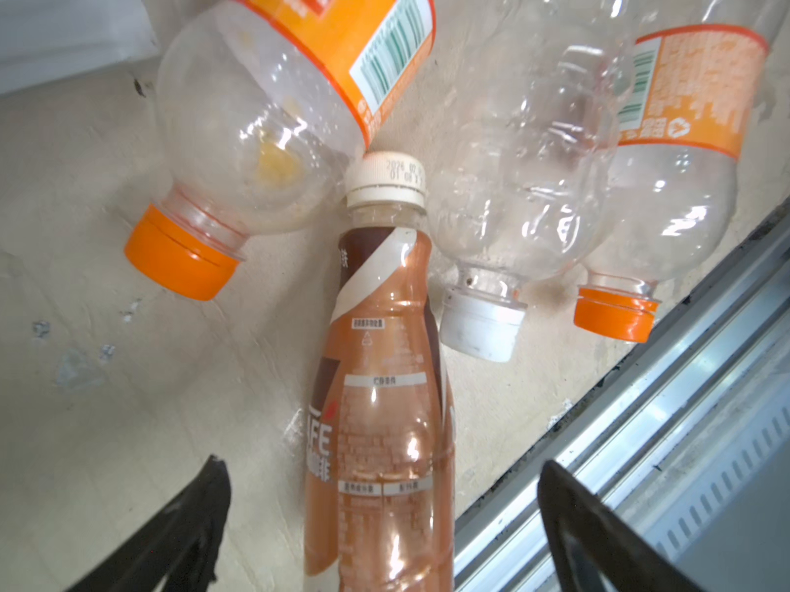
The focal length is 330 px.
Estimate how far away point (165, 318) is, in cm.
13.7
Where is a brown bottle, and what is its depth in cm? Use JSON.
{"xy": [379, 409], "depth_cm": 10.9}
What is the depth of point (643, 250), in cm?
13.6
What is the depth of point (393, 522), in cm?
10.5
